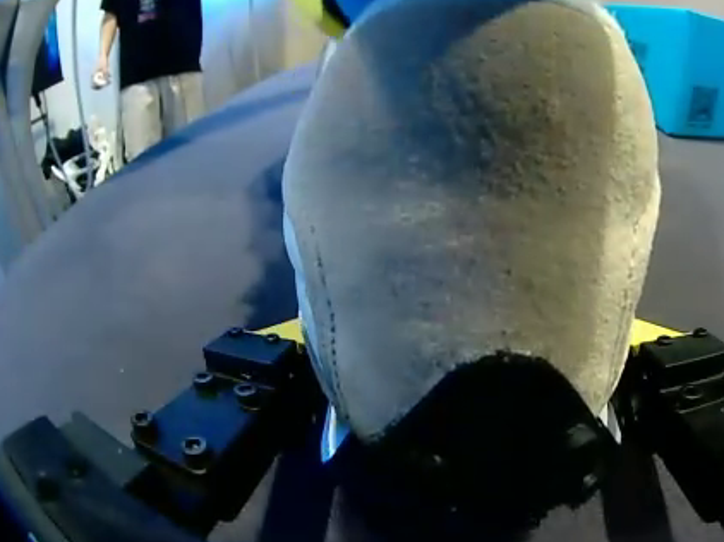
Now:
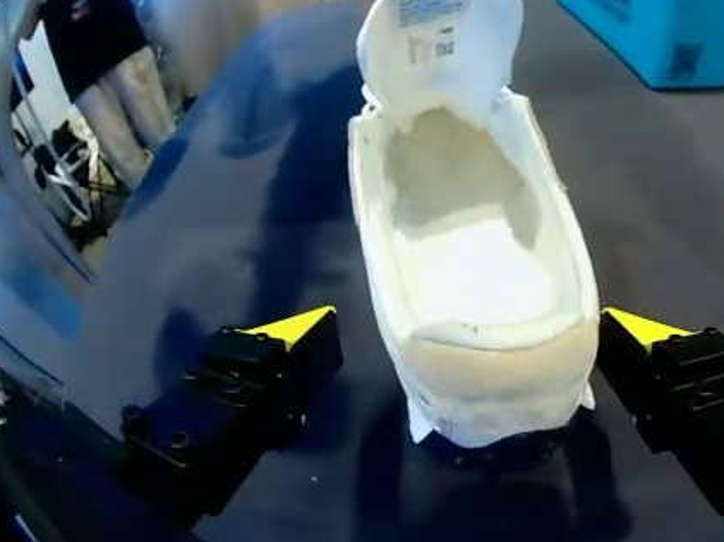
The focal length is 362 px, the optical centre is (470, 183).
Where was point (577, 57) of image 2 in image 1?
hidden
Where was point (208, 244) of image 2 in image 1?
[176, 205]
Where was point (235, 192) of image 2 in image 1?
[221, 171]
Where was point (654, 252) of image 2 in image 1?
[682, 258]
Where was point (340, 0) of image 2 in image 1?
hidden
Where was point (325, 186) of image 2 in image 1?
hidden
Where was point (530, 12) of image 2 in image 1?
hidden
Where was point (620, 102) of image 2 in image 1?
hidden
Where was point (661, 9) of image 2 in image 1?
[676, 50]
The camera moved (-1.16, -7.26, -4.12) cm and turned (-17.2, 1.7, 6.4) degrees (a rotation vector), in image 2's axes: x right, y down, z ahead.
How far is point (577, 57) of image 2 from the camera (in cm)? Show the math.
Same point in image 1: hidden, so can't triangulate
Depth ~ 43.0 cm
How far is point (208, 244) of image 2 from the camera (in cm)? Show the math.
Same point in image 1: (176, 205)
Lens distortion: too large to triangulate
Depth ~ 24.8 cm
